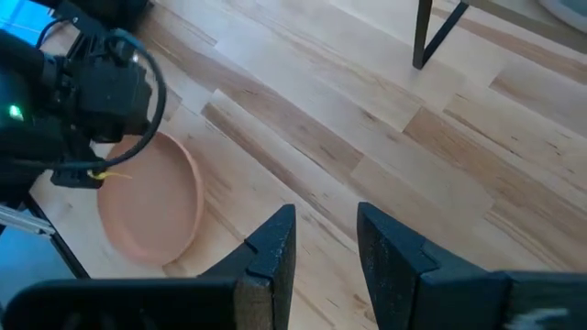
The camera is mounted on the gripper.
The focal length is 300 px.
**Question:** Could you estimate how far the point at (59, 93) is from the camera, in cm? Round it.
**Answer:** 28 centimeters.

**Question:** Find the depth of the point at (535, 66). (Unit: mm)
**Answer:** 306 millimeters.

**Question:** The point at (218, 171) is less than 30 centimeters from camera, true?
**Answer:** No.

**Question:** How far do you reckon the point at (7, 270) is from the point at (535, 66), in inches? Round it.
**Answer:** 34 inches.

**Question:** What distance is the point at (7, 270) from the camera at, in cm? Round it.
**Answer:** 54 centimeters.

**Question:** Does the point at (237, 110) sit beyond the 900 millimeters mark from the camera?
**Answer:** No.

